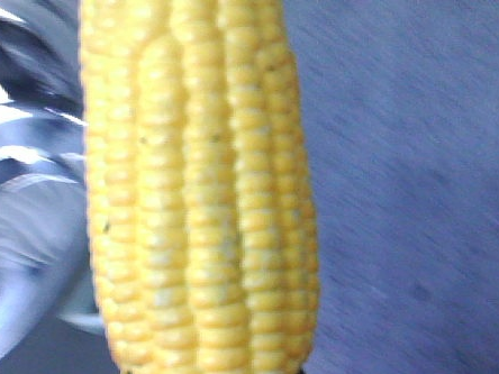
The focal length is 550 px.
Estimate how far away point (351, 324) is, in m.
0.319
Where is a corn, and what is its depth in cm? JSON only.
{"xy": [201, 212], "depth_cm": 8.4}
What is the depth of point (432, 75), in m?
0.365
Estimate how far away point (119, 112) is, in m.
0.087
